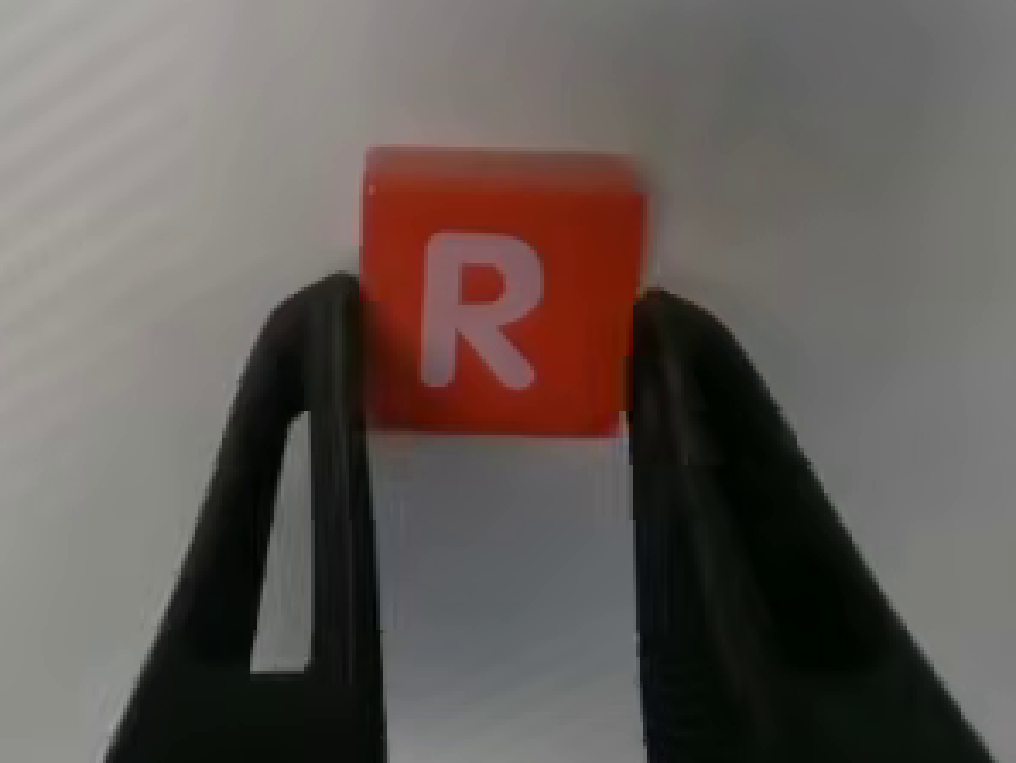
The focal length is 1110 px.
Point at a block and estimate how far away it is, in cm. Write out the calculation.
Location: (501, 230)
Endpoints: (363, 288), (633, 295)
Apparent span = sqrt((633 - 363)**2 + (295 - 288)**2) = 270 px
Physical span ~ 2.8 cm
Distance from the camera = focal length * physical span / apparent span = 1110 * 2.8 / 270 = 11.5 cm
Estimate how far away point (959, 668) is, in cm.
15.6
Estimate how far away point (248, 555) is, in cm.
9.1
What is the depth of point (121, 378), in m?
0.137
